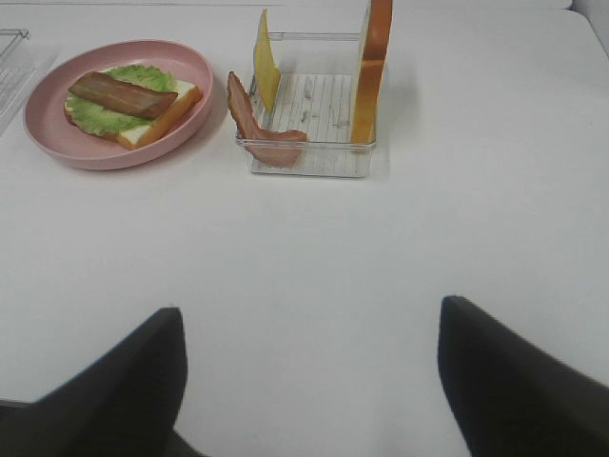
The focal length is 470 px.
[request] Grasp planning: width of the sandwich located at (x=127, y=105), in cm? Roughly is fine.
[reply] 12
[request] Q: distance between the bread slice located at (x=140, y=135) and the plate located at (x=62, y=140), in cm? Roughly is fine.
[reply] 9
